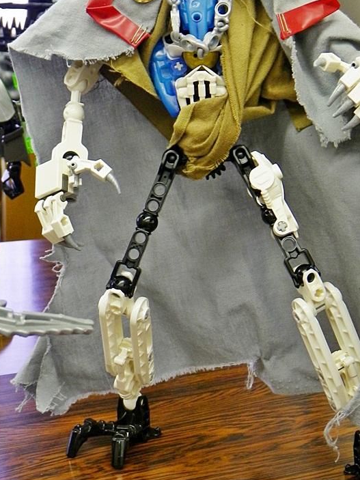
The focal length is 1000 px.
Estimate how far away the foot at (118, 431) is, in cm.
47.1
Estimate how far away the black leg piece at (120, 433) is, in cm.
47.1
